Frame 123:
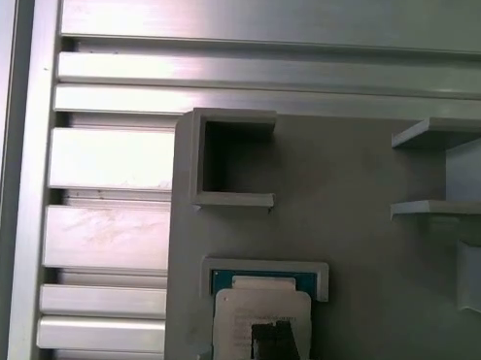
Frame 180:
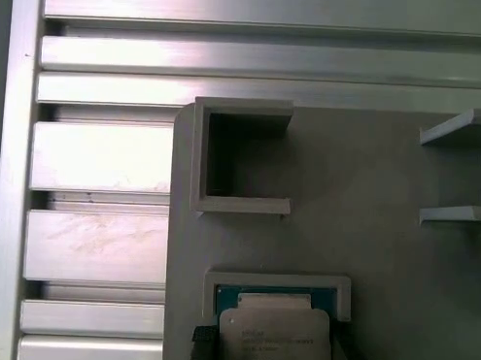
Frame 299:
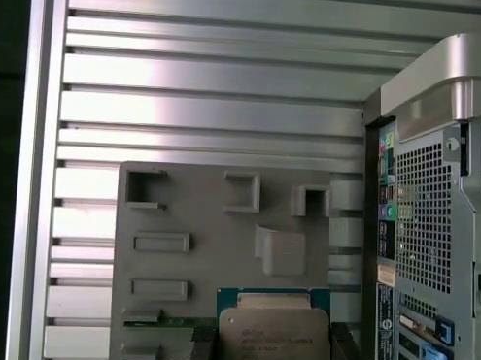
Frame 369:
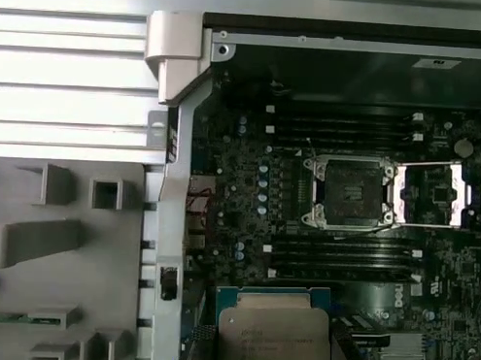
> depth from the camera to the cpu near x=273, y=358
Approx. 14.5 cm
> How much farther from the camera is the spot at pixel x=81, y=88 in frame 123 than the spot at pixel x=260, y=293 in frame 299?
4.2 cm
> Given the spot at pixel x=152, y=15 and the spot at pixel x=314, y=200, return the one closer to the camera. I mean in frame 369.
The spot at pixel x=152, y=15
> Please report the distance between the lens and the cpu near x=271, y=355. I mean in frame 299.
Approx. 14.5 cm
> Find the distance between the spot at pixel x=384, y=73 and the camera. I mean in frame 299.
Approx. 42.5 cm
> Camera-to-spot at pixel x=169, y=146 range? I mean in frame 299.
Approx. 40.6 cm
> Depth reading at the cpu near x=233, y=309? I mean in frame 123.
Approx. 16.7 cm
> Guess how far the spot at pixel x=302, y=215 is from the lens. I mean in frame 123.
Approx. 18.7 cm
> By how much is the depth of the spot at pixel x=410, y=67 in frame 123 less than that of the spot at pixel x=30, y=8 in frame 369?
21.4 cm
